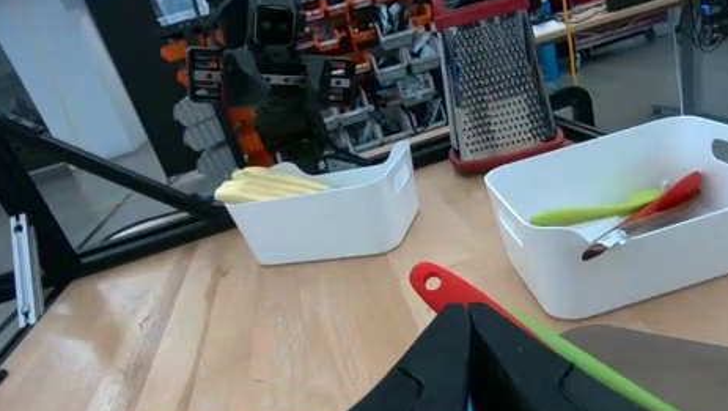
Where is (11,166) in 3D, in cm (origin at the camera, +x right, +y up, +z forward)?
(-44.7, 4.8, 69.8)

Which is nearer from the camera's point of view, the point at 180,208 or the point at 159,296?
the point at 159,296

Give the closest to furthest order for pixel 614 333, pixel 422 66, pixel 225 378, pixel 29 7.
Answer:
1. pixel 614 333
2. pixel 225 378
3. pixel 422 66
4. pixel 29 7

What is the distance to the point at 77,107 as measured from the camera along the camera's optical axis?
497.6 centimetres

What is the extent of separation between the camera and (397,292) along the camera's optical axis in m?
0.46

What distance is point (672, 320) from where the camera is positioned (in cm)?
31.8

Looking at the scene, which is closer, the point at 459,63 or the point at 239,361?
the point at 239,361

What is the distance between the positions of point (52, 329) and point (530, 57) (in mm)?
656

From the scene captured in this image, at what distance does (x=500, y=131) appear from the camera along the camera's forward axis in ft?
2.18

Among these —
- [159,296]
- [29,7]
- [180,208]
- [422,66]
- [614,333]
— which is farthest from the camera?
[29,7]

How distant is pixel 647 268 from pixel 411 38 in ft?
6.70

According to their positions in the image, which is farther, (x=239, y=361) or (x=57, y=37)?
(x=57, y=37)

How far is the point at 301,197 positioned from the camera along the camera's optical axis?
0.54 meters

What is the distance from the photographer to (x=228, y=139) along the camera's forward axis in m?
2.70

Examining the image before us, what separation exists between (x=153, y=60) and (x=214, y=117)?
1.50 metres

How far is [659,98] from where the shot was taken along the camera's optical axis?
10.343ft

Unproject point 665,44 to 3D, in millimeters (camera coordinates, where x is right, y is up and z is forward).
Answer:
(2752, 1465, 4468)

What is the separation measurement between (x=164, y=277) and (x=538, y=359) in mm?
657

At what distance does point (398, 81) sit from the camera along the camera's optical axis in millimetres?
2298

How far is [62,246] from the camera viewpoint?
2.425 feet

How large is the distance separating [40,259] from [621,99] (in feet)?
11.50

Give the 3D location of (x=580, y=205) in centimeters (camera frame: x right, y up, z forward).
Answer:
(19.8, 0.0, 44.8)

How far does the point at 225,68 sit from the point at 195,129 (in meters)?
2.31
